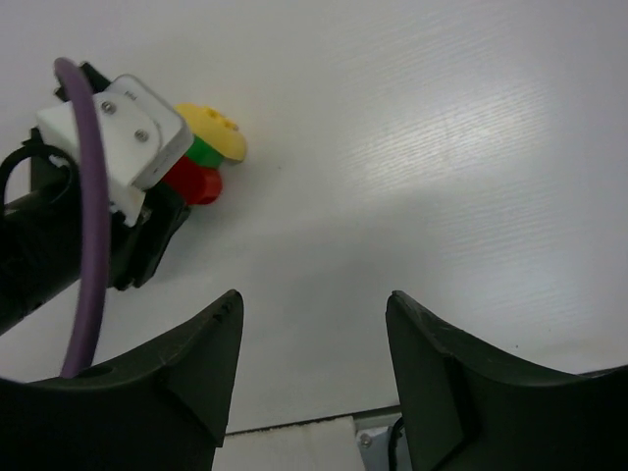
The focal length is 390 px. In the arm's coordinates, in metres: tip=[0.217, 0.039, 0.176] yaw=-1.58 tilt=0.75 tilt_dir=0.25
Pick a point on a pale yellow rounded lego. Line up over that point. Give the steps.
Pale yellow rounded lego: at (219, 131)
Where the gripper would land: (367, 237)
Error right in the picture ≈ -0.119 m
Error up in the picture ≈ 0.089 m
Picture right, in the arm's axes = (cos(yaw), sin(yaw)) = (cos(-1.58), sin(-1.58)) = (-0.009, -1.000)
Picture up, in the arm's axes = (-sin(yaw), cos(yaw)) = (1.000, -0.009)
Move = error right · picture right + error up · picture up = -0.119 · (-0.009, -1.000) + 0.089 · (1.000, -0.009) = (0.090, 0.118) m
Target = tip + move = (0.217, 0.039) + (0.090, 0.118) = (0.307, 0.157) m
Length of the move = √(0.090² + 0.118²) = 0.148 m
Lined up before moving (within 0.02 m)? 0.148 ≥ 0.02, so no
